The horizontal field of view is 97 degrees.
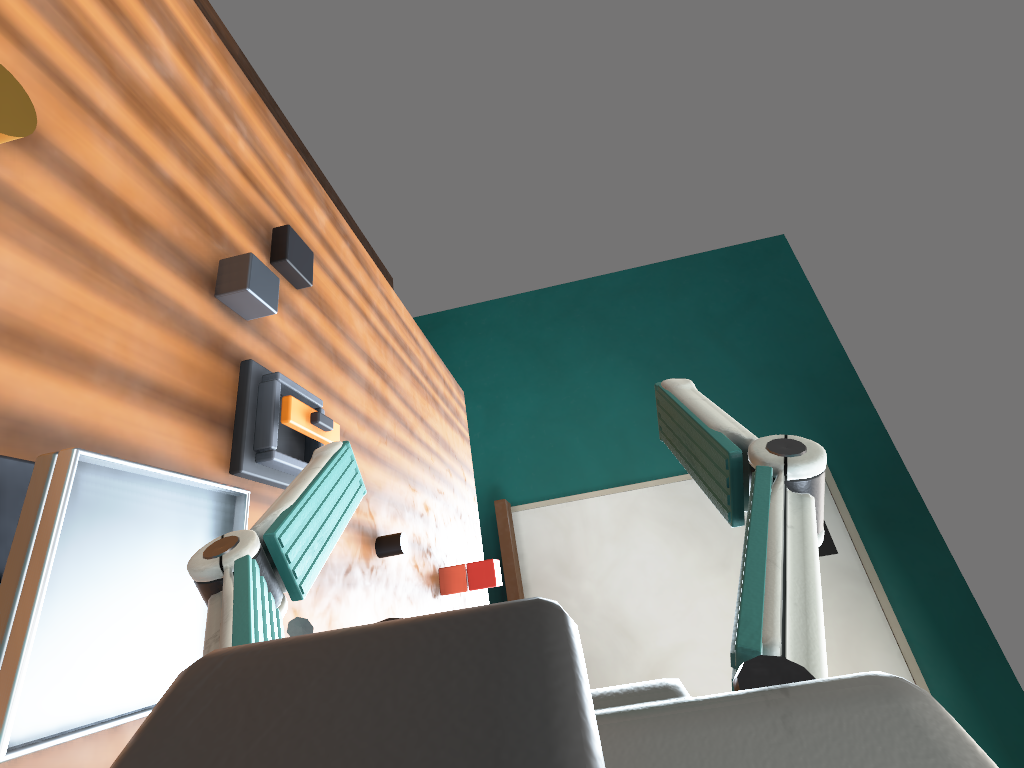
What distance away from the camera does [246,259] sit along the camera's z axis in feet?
1.12

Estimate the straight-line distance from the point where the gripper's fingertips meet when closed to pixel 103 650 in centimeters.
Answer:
17.7

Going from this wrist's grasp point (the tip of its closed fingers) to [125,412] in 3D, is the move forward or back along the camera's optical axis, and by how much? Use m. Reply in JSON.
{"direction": "forward", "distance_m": 0.076}

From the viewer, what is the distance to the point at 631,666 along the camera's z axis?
2121 mm

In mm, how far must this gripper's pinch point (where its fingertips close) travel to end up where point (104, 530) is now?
171

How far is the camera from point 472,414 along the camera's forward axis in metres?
2.76

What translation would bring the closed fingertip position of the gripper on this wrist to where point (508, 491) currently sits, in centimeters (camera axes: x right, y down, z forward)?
(-1.7, 58.2, 237.0)

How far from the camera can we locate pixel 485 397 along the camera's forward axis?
2788mm

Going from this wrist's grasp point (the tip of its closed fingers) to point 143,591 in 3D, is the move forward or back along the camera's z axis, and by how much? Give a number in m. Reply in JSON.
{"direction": "forward", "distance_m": 0.027}

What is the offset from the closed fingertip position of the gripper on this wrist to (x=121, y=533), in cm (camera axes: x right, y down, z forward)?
(-16.5, 4.0, 2.2)

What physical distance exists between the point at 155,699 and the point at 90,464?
10.4 centimetres

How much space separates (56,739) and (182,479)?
0.10 meters

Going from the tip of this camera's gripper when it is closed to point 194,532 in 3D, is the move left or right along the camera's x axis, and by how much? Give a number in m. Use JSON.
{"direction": "left", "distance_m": 0.159}

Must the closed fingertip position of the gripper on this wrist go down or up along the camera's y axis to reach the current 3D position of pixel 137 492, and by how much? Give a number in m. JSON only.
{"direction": "down", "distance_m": 0.025}

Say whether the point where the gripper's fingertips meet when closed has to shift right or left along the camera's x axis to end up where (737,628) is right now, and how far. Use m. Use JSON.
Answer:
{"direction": "right", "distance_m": 0.038}

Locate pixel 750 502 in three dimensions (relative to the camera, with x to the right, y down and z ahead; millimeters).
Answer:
(53, 26, 101)

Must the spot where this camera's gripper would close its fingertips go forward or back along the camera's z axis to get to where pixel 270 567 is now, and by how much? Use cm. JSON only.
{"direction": "back", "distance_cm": 4.4}

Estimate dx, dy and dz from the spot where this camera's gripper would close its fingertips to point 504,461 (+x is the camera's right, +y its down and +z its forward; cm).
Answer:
(-4.1, 42.5, 244.1)

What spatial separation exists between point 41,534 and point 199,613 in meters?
0.09

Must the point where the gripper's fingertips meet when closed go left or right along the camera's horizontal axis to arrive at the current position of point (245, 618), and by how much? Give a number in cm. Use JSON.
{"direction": "left", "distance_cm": 5.3}
